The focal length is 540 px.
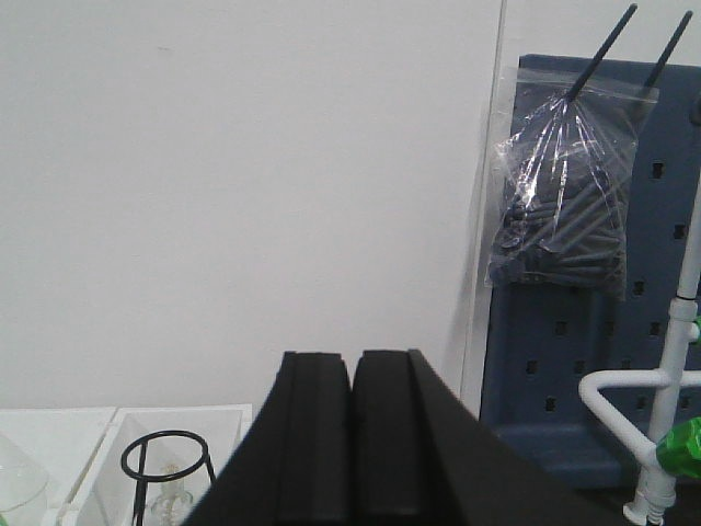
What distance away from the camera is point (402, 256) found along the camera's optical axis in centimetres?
72.5

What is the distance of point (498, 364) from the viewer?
2.447ft

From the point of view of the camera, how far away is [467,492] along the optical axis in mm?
68

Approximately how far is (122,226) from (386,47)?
392 mm

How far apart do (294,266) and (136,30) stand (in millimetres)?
335

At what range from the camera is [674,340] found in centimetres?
61.4

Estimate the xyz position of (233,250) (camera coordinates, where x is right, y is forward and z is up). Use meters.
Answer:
(-0.151, 0.694, -0.004)

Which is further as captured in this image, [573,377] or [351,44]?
[573,377]

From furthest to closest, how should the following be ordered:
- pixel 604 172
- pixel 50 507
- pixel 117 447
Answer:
1. pixel 604 172
2. pixel 117 447
3. pixel 50 507

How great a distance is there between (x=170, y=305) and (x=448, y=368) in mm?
390

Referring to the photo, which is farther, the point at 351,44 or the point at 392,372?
the point at 351,44

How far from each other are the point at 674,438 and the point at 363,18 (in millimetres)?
540

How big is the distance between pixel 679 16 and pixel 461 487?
32.05 inches

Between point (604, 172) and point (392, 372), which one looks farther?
point (604, 172)

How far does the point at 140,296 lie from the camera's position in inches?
27.19

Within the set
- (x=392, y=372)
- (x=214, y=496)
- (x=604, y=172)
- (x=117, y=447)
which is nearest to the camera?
(x=214, y=496)

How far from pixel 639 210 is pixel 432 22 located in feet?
1.200

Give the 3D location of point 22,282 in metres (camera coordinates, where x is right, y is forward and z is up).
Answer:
(-0.403, 0.668, -0.043)

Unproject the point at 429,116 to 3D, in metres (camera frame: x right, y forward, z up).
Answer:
(0.100, 0.691, 0.166)

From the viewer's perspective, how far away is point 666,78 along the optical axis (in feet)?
2.238

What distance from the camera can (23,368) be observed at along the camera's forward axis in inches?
27.19

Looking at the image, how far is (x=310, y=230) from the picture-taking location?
70.1cm

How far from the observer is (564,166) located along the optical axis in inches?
25.97
